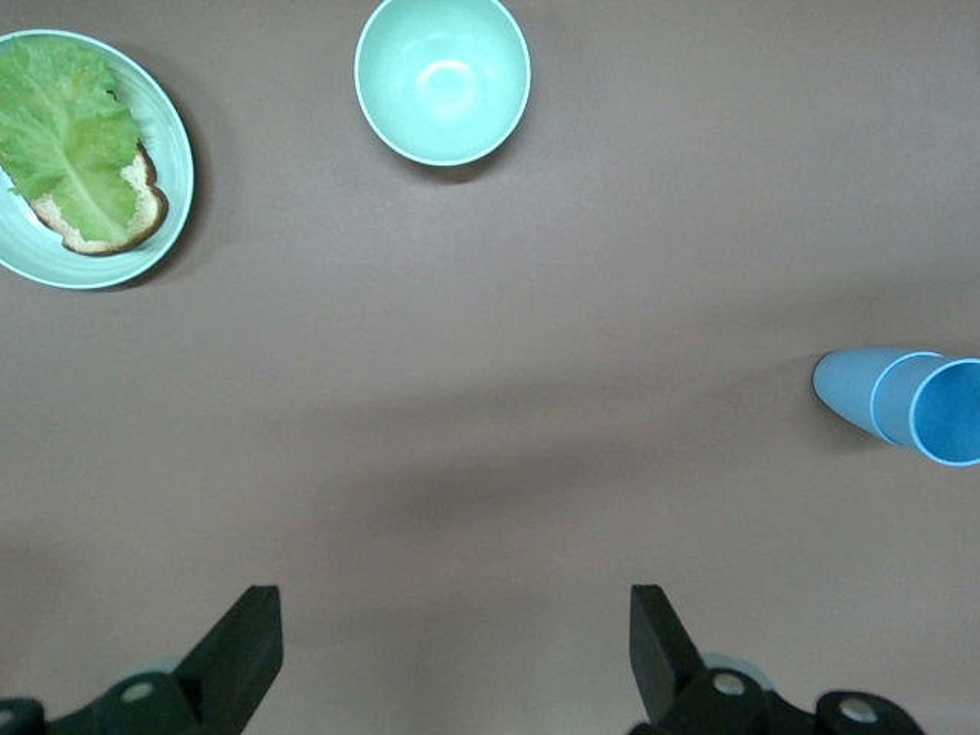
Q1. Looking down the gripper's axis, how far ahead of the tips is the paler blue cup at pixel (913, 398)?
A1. About 26.2 cm

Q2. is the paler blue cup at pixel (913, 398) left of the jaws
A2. Nope

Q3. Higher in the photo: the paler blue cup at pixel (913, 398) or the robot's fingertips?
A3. The paler blue cup at pixel (913, 398)

